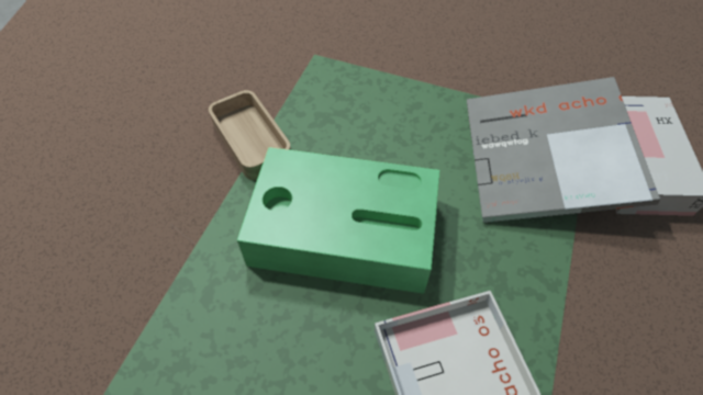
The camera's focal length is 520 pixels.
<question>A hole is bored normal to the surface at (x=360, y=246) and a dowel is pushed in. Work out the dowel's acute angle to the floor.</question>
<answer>90 deg</answer>
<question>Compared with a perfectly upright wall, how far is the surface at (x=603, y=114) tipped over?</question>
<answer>76 deg</answer>
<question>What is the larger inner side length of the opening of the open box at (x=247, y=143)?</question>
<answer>84 mm</answer>
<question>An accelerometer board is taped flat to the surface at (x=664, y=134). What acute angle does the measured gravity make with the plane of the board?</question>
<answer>90 deg</answer>
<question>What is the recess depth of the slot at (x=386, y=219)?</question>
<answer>12 mm</answer>
